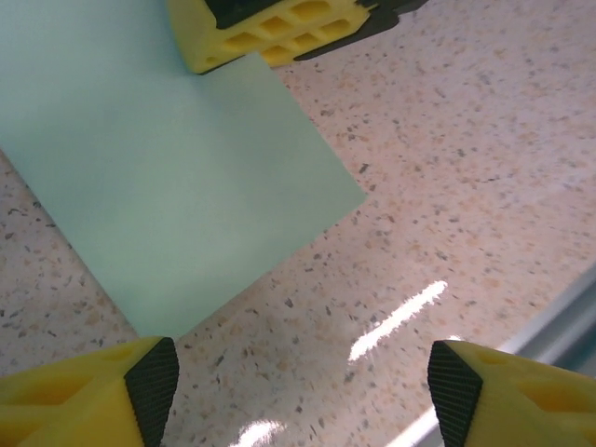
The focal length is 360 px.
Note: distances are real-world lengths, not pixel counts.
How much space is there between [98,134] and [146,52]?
37 mm

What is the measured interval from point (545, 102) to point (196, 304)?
7.49 inches

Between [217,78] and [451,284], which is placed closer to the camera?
[217,78]

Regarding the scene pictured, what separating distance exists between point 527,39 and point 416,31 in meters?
0.062

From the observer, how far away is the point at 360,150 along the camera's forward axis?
6.18 inches

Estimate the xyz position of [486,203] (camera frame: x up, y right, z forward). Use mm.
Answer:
(9, 86, 165)

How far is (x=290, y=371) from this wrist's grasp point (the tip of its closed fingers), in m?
0.051

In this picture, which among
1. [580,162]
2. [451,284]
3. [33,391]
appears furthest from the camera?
[580,162]

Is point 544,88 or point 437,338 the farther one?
point 544,88

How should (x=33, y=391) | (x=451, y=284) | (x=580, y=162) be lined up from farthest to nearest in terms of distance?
1. (x=580, y=162)
2. (x=451, y=284)
3. (x=33, y=391)

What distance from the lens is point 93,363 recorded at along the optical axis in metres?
0.073

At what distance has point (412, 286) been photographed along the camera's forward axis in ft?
0.501

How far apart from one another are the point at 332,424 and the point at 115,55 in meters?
0.165

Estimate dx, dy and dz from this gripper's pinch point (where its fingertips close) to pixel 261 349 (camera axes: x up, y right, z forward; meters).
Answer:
(-0.014, -0.015, 0.045)

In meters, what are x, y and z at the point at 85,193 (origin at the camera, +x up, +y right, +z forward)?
(0.011, -0.078, 0.132)

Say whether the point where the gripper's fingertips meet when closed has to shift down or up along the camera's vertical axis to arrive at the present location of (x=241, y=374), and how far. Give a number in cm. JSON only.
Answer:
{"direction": "down", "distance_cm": 2.3}

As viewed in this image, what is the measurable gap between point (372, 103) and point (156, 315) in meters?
0.125

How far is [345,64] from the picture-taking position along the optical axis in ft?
0.529

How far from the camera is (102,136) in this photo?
0.440 feet

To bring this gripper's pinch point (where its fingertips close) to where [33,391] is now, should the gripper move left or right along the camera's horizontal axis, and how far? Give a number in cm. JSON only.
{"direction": "left", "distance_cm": 4.9}

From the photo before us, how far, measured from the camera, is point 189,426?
130 mm

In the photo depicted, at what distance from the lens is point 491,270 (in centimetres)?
16.1

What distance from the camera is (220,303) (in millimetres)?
136

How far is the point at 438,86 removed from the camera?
0.169 m

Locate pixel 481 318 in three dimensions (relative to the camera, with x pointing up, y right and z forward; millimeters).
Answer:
(-42, 80, 157)

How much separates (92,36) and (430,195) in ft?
0.501
